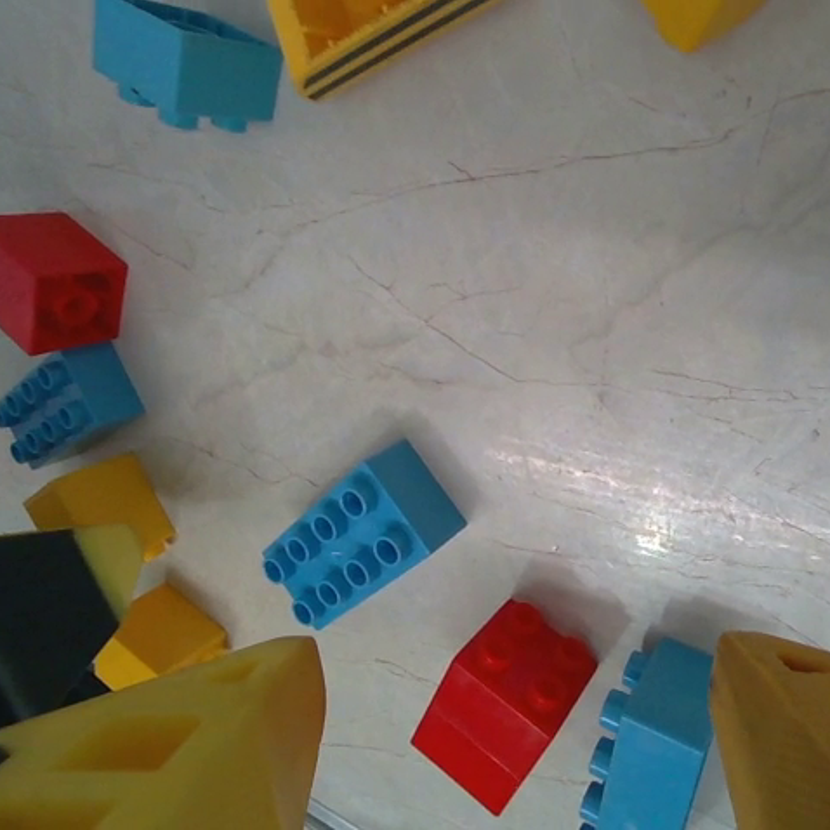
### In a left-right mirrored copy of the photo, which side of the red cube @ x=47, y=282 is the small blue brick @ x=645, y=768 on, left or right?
left

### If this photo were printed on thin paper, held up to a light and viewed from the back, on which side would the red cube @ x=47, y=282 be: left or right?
right

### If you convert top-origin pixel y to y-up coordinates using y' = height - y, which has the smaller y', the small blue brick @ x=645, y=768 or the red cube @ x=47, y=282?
the small blue brick

